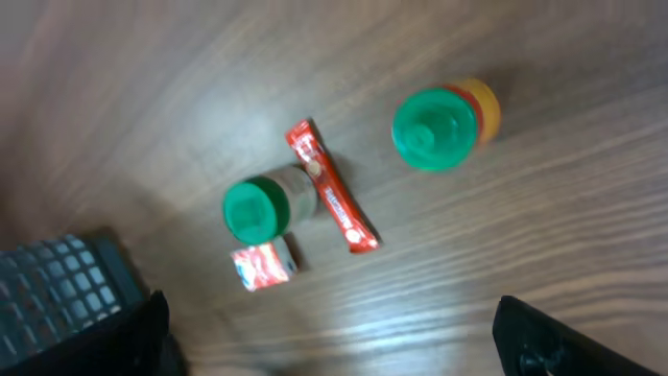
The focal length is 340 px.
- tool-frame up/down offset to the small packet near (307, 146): Down 4.1 cm.
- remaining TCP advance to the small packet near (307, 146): 27.8 cm.
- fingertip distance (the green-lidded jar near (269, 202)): 22.0 cm.
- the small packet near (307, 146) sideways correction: Left 2.7 cm.
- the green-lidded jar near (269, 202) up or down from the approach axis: Down.
